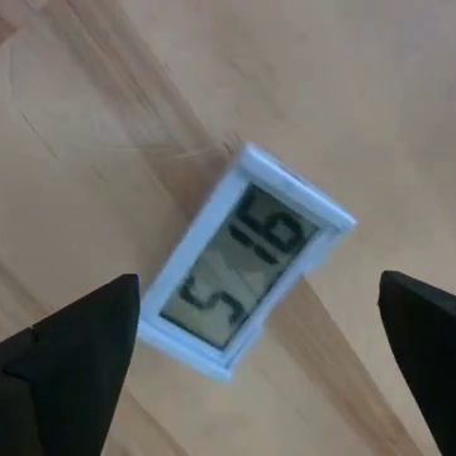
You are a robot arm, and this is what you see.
[request] How far from the camera would you say the small white clock is? Measure in cm.
[reply] 11.8
[request] Not the length, the width: how wide is the small white clock? Measure in cm.
[reply] 3.4
